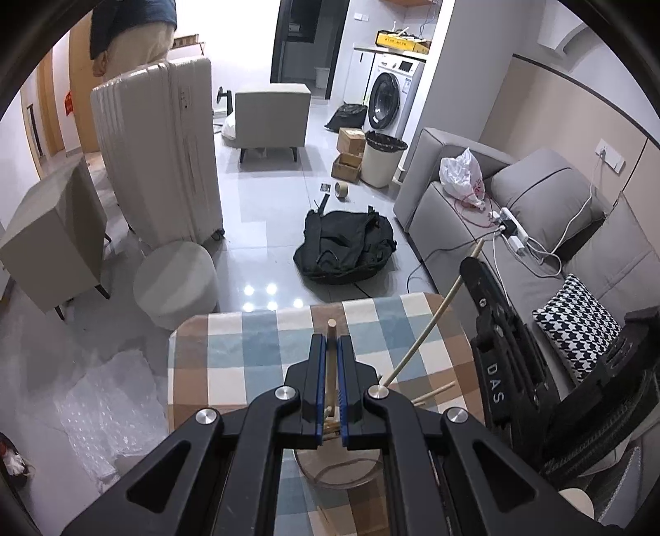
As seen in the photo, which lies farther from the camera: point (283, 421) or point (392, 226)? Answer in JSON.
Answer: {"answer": "point (392, 226)"}
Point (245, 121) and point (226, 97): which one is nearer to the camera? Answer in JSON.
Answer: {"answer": "point (245, 121)"}
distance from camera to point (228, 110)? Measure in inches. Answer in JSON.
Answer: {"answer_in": 66.9}
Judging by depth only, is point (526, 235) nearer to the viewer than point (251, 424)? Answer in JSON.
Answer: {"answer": false}
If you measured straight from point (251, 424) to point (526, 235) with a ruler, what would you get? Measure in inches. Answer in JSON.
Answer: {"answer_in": 39.6}
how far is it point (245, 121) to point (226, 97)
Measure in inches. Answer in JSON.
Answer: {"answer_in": 36.7}
